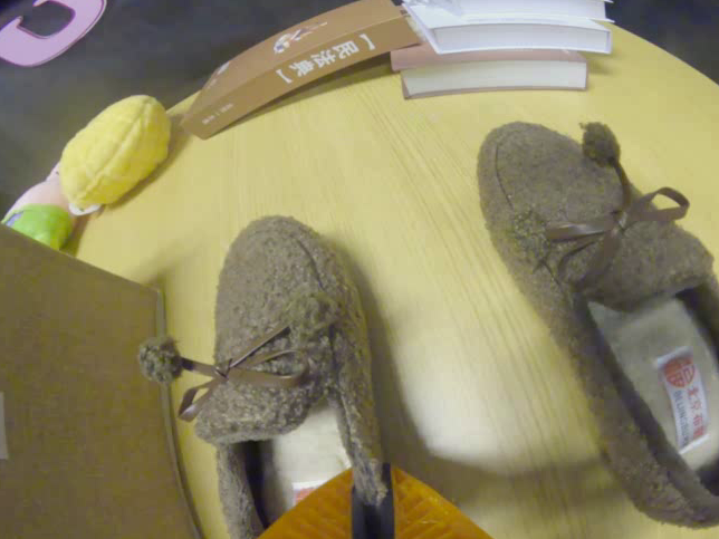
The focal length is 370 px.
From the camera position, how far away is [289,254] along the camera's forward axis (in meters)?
0.173

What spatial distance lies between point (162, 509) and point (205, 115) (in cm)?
42.9

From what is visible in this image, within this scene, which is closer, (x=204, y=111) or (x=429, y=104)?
(x=429, y=104)

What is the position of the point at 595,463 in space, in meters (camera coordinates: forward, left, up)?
(0.126, -0.116, -0.103)

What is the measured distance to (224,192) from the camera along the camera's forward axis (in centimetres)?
32.0

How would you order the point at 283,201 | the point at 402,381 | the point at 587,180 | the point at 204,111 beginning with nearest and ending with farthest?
1. the point at 587,180
2. the point at 402,381
3. the point at 283,201
4. the point at 204,111

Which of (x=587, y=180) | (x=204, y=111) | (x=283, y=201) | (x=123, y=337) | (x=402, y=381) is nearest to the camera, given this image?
(x=587, y=180)

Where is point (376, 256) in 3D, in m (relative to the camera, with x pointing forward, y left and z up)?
(0.227, -0.011, 0.010)

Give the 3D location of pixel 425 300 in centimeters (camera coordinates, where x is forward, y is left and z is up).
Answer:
(20.1, -3.7, -1.9)

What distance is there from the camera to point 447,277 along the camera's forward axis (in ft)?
0.671

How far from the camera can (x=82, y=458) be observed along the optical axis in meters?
0.138

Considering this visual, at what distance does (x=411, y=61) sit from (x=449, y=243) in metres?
0.204

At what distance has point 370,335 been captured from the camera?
20.0 centimetres

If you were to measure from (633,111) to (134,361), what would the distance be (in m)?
0.473

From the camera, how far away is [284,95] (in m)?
0.385

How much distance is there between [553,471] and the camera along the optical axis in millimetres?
131

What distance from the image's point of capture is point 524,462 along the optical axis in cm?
13.9

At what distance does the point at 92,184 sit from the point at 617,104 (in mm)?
551

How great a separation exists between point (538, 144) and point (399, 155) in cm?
13.4

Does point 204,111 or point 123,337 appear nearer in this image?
point 123,337

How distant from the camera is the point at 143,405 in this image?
8.23 inches

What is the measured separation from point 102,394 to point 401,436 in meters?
0.190

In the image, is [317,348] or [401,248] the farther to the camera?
[401,248]
